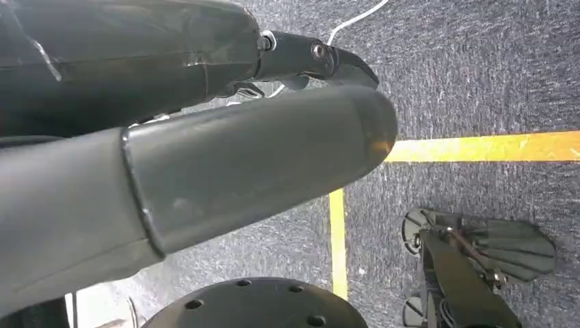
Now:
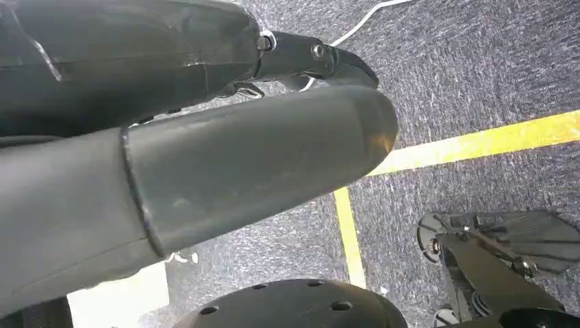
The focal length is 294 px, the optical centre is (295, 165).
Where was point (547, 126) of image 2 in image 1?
[548, 141]
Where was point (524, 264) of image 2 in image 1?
[495, 277]
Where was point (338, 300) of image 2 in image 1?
[314, 314]
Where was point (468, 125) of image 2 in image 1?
[471, 128]
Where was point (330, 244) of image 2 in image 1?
[317, 221]
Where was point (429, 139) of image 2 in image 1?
[430, 135]
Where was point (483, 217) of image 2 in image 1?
[467, 219]
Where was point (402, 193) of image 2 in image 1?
[395, 183]
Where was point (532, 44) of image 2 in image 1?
[552, 56]
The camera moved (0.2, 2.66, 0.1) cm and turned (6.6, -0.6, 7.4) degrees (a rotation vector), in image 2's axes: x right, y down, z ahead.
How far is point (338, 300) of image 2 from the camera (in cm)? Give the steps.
Match in image 1: (314, 314)
Lens distortion: small
Corrected for the turn = (314, 314) rotated by (-6.6, 0.6, -7.4) degrees = (341, 355)
Parallax in y = 355 − 300 = 55 px
Pixels from centre = 355 − 165 = 190 px
Depth = (focal length × move down − pixels from centre × move ahead) / parallax = (294 × 2.66 − 190 × 0.1) / 55 = (782.04 − 19) / 55 = 763.04 / 55 = 13.9 cm
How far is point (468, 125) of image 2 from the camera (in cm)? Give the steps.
Match in image 1: (471, 128)
Lens distortion: small
Corrected for the turn = (471, 128) rotated by (-6.6, 0.6, -7.4) degrees = (469, 139)
Parallax in y = 139 − 125 = 14 px
Pixels from centre = 139 − 165 = -26 px
Depth = (focal length × move down − pixels from centre × move ahead) / parallax = (294 × 2.66 − (-26) × 0.1) / 14 = (782.04 − (-2.6)) / 14 = 784.64 / 14 = 56.0 cm
